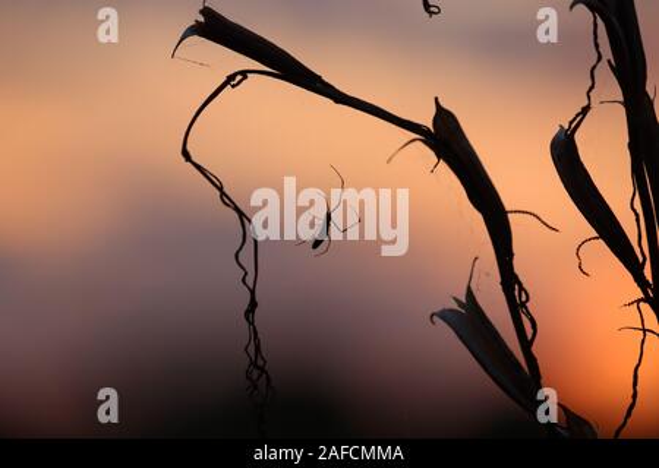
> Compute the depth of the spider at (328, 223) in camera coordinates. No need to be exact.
From the viewpoint of this photo, the spider at (328, 223) is 267 mm away.
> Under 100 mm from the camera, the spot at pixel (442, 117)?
no
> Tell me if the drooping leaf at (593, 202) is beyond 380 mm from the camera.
no
